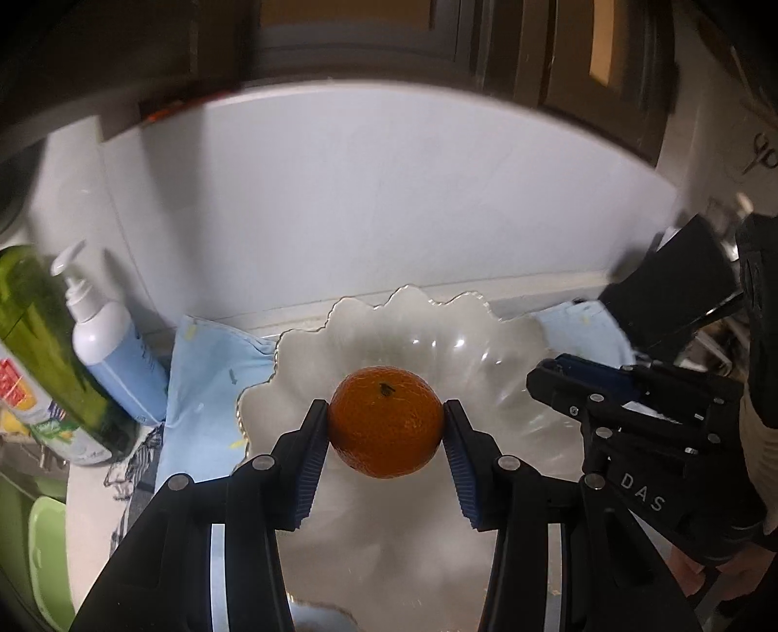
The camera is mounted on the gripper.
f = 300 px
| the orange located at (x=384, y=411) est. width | 0.04 m |
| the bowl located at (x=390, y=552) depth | 0.17 m |
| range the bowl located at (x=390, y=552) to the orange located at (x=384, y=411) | 0.15 m |
